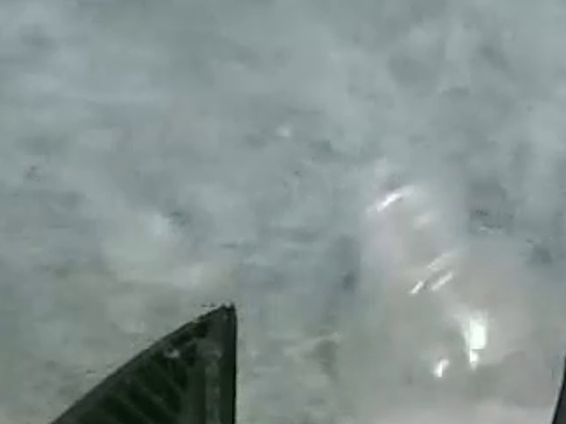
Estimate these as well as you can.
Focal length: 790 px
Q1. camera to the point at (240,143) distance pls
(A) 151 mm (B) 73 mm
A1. A

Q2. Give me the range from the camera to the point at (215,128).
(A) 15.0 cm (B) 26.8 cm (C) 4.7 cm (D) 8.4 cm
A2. A

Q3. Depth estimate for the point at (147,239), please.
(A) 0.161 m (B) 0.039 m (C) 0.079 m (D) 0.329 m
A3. A

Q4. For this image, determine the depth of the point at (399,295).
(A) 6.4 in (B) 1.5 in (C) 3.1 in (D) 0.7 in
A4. A

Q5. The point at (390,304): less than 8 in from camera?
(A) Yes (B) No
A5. A

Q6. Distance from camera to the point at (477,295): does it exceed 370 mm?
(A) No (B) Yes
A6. A

